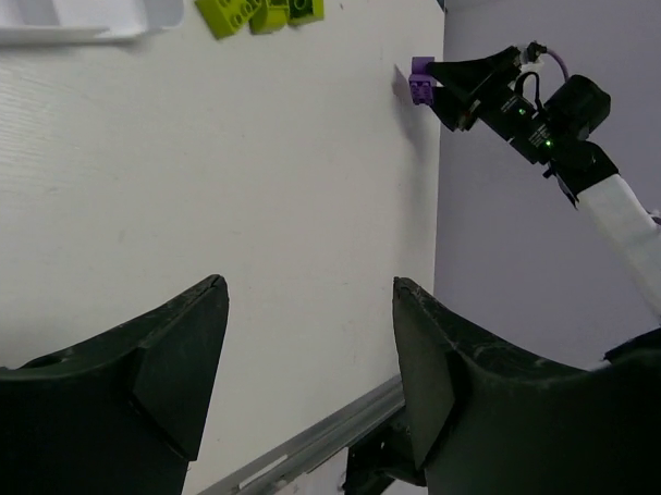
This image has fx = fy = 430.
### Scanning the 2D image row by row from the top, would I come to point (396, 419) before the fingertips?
no

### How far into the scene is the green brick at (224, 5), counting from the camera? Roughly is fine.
312 mm

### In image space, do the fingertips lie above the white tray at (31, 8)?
no

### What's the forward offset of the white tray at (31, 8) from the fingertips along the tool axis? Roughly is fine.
149 mm

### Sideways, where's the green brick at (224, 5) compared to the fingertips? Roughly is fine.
69 mm to the left

